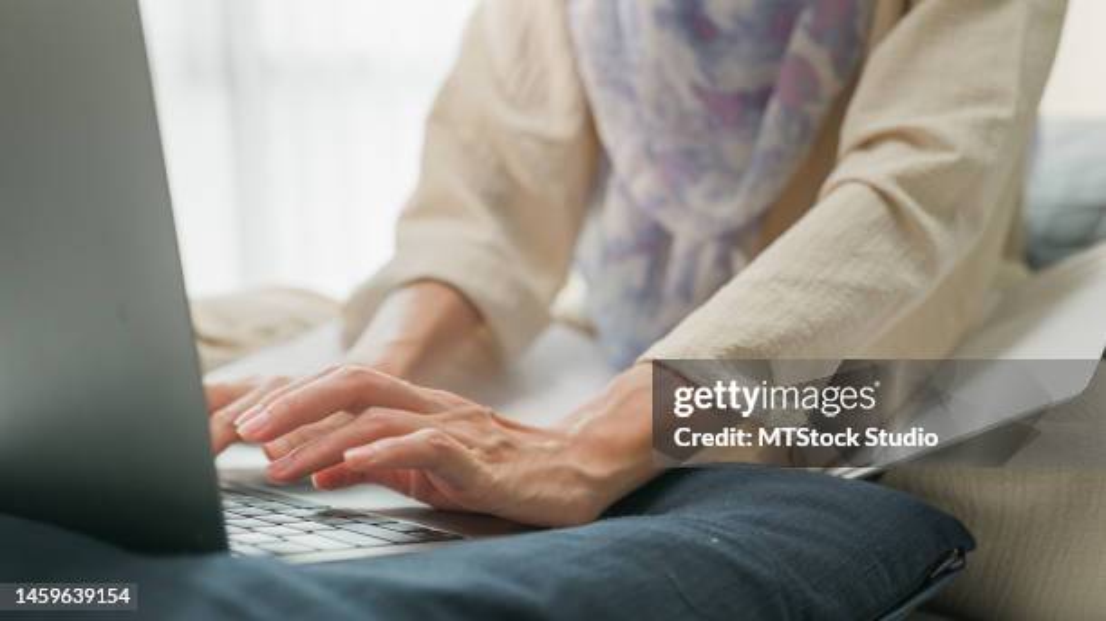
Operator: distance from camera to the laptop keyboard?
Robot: The laptop keyboard sits about 88.2 centimetres away.
